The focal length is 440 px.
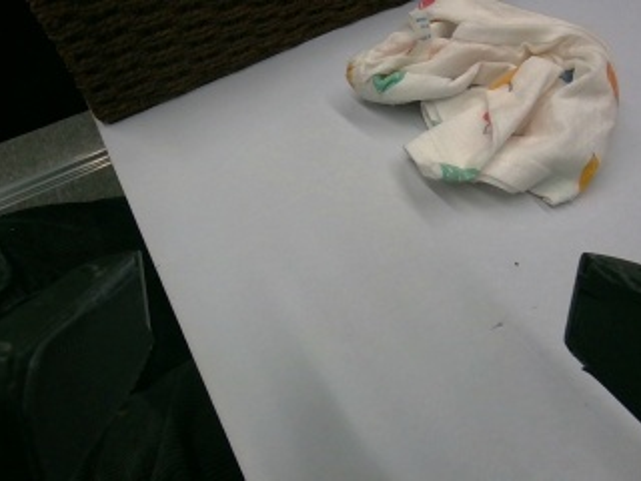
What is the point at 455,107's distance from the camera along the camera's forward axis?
265 mm

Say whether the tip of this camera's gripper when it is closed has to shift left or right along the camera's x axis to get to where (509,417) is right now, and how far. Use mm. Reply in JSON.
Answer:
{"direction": "right", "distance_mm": 62}

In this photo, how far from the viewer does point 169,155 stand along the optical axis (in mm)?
283

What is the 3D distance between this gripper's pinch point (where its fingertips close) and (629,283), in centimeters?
5.8

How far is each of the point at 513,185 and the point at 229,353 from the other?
6.33 inches

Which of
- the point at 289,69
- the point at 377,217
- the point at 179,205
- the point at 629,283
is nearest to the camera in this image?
the point at 629,283

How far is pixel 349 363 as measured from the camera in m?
0.18

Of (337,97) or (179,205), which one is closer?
(179,205)

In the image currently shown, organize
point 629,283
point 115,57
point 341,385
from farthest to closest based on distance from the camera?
point 115,57 → point 341,385 → point 629,283

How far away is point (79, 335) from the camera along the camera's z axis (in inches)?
2.48

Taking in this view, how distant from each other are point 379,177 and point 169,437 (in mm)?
167

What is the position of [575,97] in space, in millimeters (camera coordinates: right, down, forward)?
(132, -74, 223)

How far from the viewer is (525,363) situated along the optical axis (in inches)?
6.87

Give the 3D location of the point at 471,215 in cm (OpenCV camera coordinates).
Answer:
(7.8, -1.3, 22.5)

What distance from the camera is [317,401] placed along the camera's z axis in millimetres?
174

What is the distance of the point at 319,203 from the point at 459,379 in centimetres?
11.7

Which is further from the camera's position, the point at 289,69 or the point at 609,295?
the point at 289,69

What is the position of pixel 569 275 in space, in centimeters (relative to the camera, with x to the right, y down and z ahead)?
(11.3, 1.6, 19.7)

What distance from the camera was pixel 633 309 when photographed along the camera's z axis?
7.5 cm

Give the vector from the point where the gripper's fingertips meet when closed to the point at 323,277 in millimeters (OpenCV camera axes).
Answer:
(-7, 12, 99)

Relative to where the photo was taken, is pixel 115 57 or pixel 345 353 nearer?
pixel 345 353

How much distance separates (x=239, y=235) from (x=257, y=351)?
0.226 feet

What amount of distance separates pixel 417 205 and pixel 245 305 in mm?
104

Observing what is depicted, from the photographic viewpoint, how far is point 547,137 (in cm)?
21.8

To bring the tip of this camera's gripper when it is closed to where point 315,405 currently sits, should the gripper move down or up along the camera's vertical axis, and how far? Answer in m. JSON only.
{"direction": "down", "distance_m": 0.060}

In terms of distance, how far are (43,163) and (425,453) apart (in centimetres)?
112.1

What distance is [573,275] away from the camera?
197 millimetres
